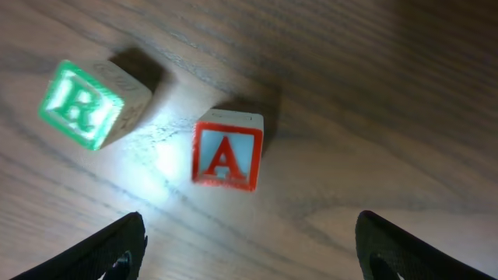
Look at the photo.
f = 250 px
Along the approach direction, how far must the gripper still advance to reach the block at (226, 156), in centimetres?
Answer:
1.9
